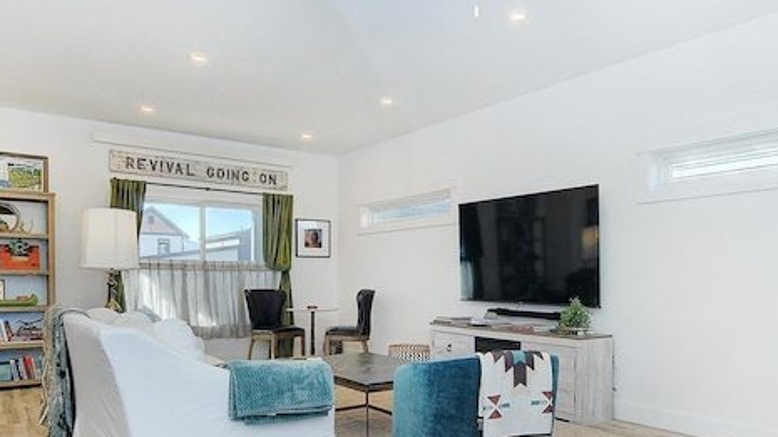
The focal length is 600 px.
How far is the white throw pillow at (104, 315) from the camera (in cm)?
344.0
